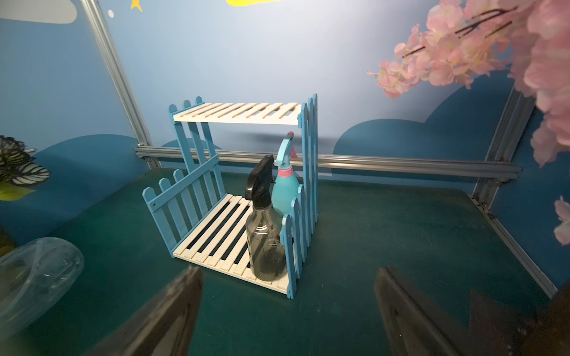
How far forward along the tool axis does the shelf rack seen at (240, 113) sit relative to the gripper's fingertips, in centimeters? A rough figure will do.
The approach-axis offset between the TCP and the shelf rack seen at (240, 113) is 34 centimeters.
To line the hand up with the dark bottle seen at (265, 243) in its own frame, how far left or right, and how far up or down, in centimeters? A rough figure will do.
The alignment correction needed for the dark bottle seen at (265, 243) in the end effector's frame is 4 centimeters to the left and 18 centimeters down.
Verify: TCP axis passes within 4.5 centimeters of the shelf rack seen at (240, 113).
No
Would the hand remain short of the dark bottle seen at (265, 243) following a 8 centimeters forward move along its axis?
Yes
